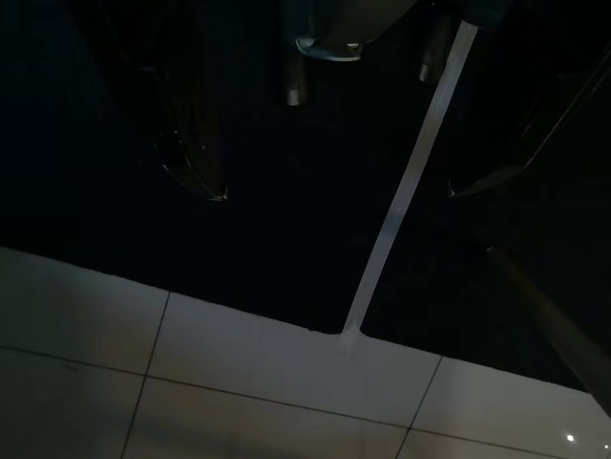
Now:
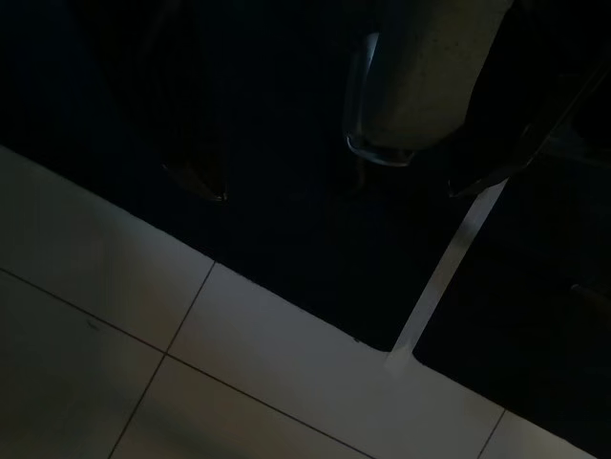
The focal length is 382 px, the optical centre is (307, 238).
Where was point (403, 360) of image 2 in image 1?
[353, 338]
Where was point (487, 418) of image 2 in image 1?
[428, 366]
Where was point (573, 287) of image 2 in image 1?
[487, 250]
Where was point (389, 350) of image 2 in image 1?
[340, 332]
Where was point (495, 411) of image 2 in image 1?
[433, 359]
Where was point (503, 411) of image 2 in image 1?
[440, 358]
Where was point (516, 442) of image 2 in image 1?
[453, 377]
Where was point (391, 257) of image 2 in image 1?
[329, 256]
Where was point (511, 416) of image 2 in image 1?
[447, 360]
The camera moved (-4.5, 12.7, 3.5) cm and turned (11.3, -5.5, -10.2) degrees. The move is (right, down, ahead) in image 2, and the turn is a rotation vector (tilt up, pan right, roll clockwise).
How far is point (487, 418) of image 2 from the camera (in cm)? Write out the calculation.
Same point in image 1: (428, 366)
Lens distortion: small
Corrected for the turn = (428, 366) rotated by (-11.3, 5.5, 10.2) degrees = (449, 490)
Parallax in y = 490 − 418 = 72 px
Pixels from centre = 490 − 238 = 252 px
Depth = (focal length × move down − pixels from centre × move ahead) / parallax = (382 × 12.7 − 252 × 3.5) / 72 = (4851.4 − 882) / 72 = 3969.4 / 72 = 55.1 cm
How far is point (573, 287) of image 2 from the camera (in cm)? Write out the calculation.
Same point in image 1: (487, 250)
Lens distortion: small
Corrected for the turn = (487, 250) rotated by (-11.3, 5.5, 10.2) degrees = (529, 368)
Parallax in y = 368 − 287 = 81 px
Pixels from centre = 368 − 238 = 130 px
Depth = (focal length × move down − pixels from centre × move ahead) / parallax = (382 × 12.7 − 130 × 3.5) / 81 = (4851.4 − 455) / 81 = 4396.4 / 81 = 54.3 cm
